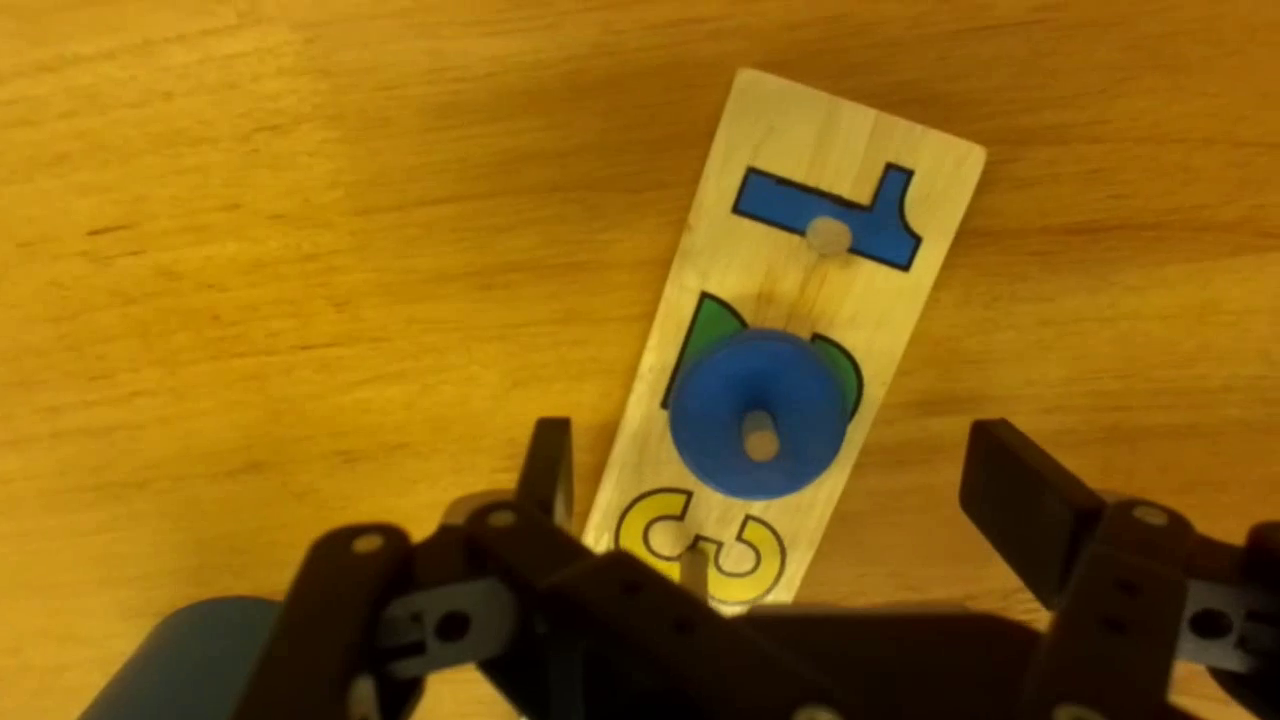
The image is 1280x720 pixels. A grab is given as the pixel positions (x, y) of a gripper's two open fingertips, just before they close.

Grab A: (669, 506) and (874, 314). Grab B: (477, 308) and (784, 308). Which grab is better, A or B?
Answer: A

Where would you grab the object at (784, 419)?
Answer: [[625, 428], [890, 387]]

